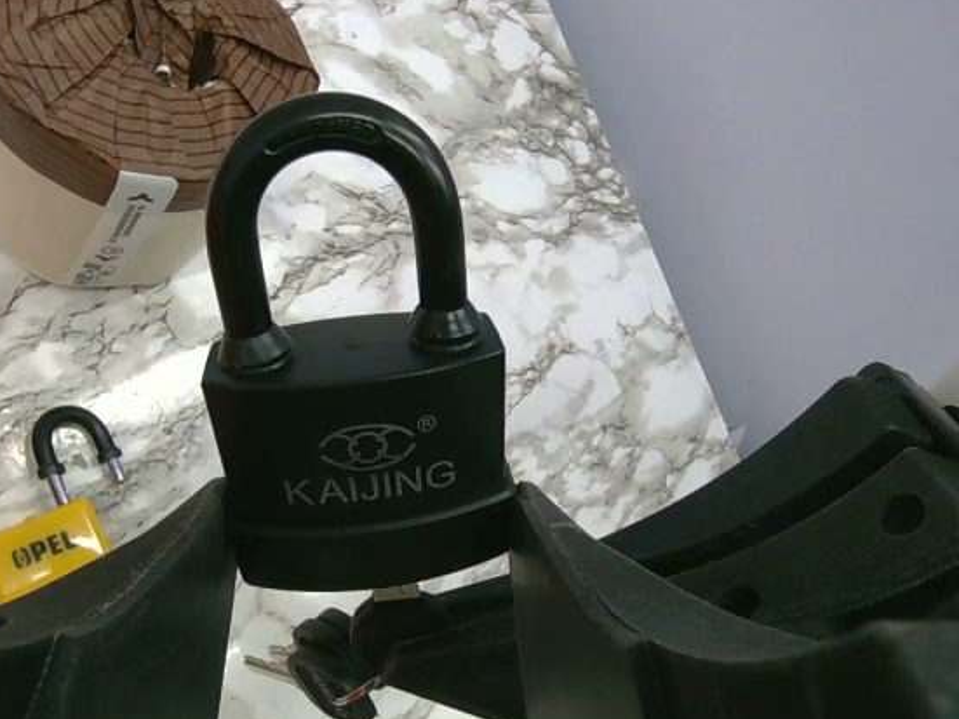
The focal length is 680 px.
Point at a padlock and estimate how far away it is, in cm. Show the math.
Location: (361, 425)
Edge pixels: (331, 93), (370, 586)
Size in the image = sqrt((370 - 331)^2 + (586 - 93)^2) = 495 px
Actual size ≈ 8.6 cm
Depth = focal length * actual size / size in the image = 680 * 8.6 / 495 = 11.8 cm
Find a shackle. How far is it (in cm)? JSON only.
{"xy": [326, 120], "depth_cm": 10.3}
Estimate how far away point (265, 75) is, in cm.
25.4
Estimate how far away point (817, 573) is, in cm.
12.3
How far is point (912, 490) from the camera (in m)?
0.12
